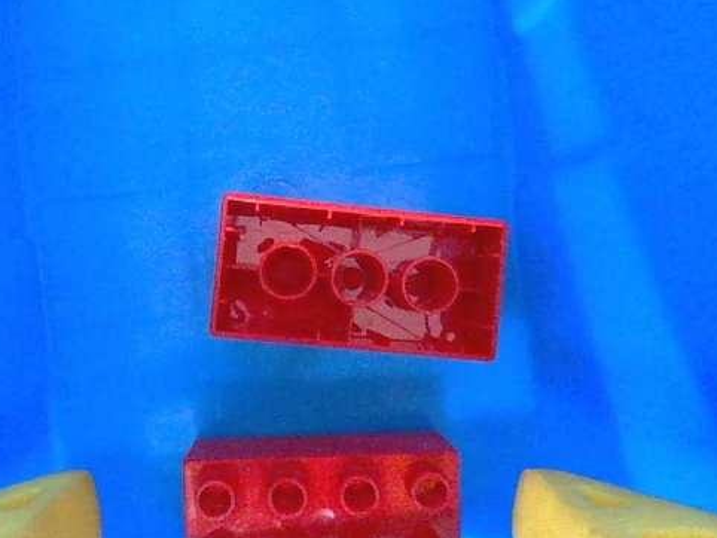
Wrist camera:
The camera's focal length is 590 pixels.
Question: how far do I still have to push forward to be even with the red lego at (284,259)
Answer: 4.9 centimeters

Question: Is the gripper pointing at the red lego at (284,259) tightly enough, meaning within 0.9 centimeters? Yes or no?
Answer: no

